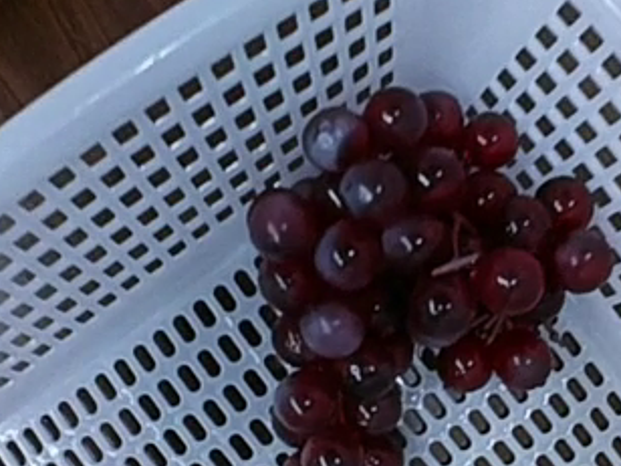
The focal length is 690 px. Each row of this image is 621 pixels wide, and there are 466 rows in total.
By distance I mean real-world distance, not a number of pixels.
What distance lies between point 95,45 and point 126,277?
4.23 inches

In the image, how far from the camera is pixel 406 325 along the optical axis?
0.703ft

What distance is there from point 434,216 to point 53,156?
111 mm

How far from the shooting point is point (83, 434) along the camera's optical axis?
0.243 meters

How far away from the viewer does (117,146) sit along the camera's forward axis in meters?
0.177

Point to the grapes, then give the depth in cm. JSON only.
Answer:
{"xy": [412, 271], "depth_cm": 20.2}

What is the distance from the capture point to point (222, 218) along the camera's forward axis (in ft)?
0.796

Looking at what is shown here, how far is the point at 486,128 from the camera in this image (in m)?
0.223

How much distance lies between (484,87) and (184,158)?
107 millimetres

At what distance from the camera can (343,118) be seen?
19.9 cm

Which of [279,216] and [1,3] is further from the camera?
[1,3]

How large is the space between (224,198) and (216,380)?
6.7 centimetres

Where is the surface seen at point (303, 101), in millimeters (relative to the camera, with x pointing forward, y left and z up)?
(214, 3, 41)

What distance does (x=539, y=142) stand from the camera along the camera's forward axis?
0.226 m

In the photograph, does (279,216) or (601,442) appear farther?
(601,442)

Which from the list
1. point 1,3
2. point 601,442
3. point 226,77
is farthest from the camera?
point 1,3

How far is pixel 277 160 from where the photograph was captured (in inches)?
9.12

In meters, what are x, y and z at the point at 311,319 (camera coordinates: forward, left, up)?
(0.202, 0.000, -0.026)
